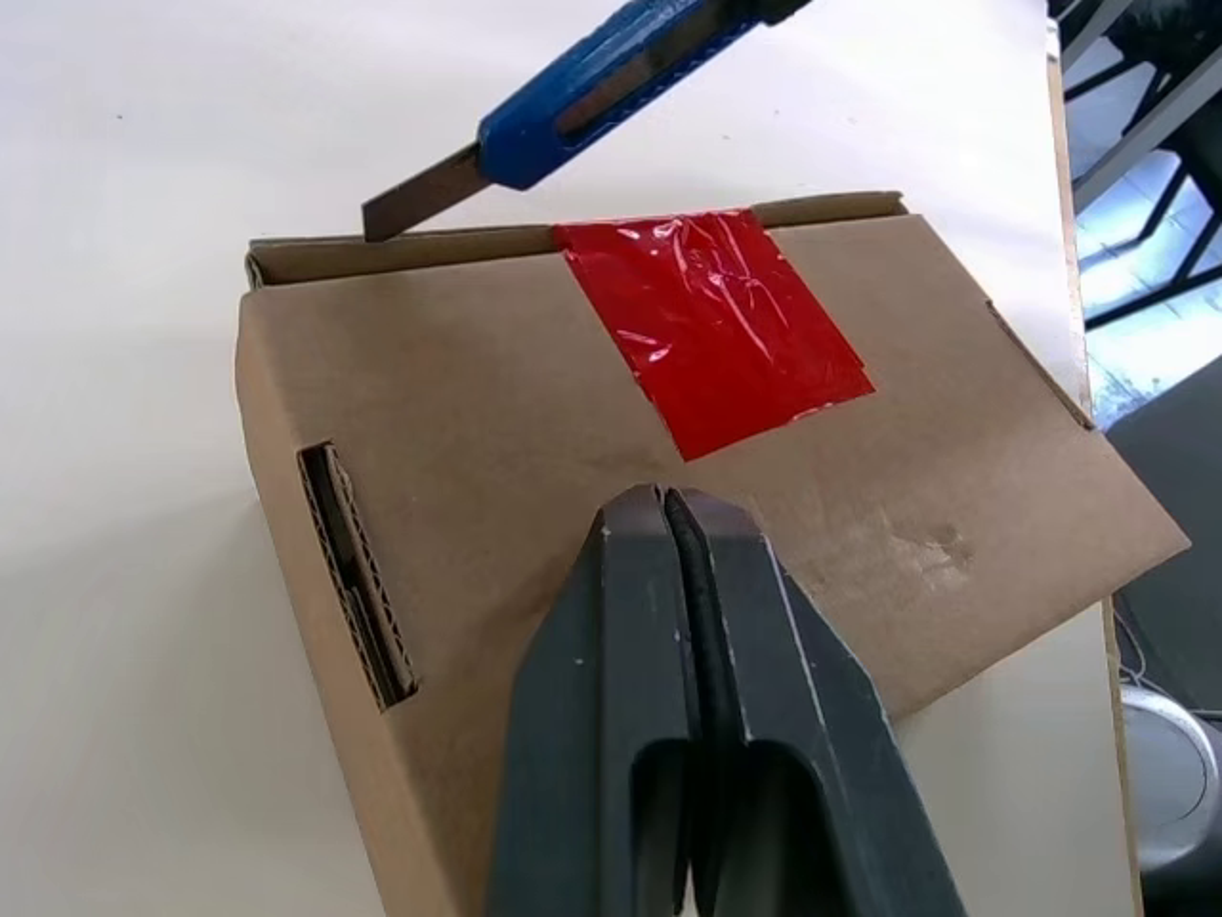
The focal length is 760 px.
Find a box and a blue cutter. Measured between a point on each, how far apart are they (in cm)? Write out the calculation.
Box: at (447, 411), depth: about 10.7 cm
Blue cutter: at (655, 39), depth: about 10.2 cm
Gap in the image plane: about 5.9 cm
Depth gap = 10.7 - 10.2 = 0.5 cm
Straight-line distance = sqrt(gap in the image plane^2 + depth gap^2) = sqrt(5.9^2 + 0.5^2) = 5.9 cm
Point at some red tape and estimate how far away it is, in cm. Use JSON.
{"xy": [722, 335], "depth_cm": 13.3}
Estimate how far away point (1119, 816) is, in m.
0.17
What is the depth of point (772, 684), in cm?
6.1
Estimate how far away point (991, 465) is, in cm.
13.5
